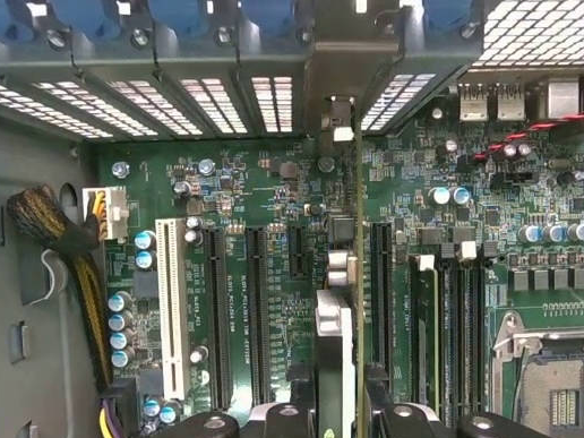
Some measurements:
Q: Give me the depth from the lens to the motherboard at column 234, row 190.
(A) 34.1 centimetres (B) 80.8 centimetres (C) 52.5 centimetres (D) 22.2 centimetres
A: D
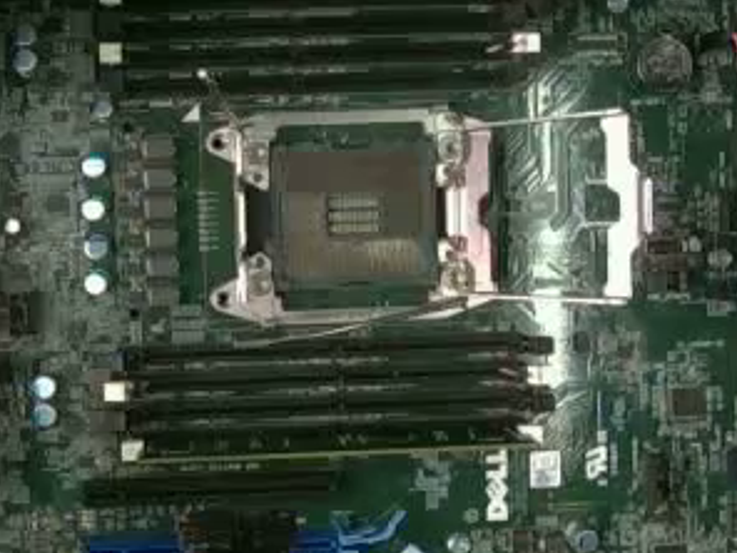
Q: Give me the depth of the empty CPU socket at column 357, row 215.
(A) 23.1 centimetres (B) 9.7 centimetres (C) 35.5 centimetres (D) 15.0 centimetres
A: C
